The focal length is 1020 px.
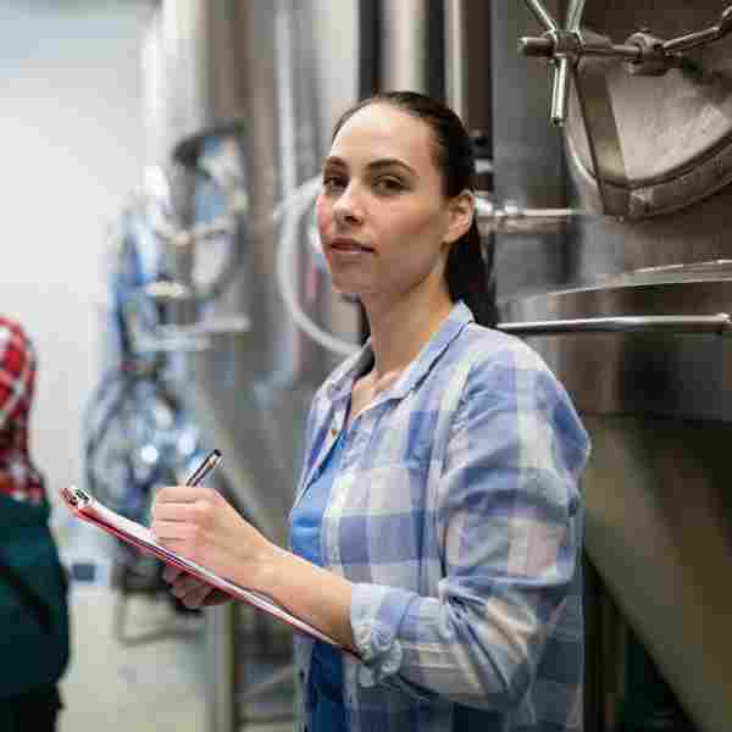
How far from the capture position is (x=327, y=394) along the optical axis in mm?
953

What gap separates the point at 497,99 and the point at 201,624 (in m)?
2.60

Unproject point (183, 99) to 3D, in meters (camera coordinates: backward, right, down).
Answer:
(-2.03, -0.36, -0.53)

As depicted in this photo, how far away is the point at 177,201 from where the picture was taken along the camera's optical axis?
2.18m

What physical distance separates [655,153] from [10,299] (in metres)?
3.66

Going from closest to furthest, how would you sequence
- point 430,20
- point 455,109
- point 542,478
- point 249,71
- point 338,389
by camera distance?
point 542,478 → point 338,389 → point 455,109 → point 430,20 → point 249,71

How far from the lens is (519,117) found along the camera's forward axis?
3.77 ft

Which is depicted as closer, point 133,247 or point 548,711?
point 548,711

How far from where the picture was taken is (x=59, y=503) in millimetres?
4238

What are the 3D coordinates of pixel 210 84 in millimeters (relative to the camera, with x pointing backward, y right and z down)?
(-1923, -293, -529)

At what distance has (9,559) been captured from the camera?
151 cm

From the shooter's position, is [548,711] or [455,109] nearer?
[548,711]

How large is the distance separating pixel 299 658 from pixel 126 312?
9.47 ft

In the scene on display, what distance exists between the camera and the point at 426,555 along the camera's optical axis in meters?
0.73

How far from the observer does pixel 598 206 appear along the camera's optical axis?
3.10ft

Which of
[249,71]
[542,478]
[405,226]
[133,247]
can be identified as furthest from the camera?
[133,247]

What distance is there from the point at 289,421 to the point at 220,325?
29 centimetres

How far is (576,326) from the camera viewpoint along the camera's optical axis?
80cm

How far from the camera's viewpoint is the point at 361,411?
82 centimetres

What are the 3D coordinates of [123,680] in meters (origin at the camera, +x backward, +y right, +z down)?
(-2.80, -0.66, 0.86)

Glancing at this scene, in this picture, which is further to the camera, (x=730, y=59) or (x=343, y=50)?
(x=343, y=50)

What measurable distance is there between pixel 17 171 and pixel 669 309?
12.4 feet

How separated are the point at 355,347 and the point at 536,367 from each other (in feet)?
3.00
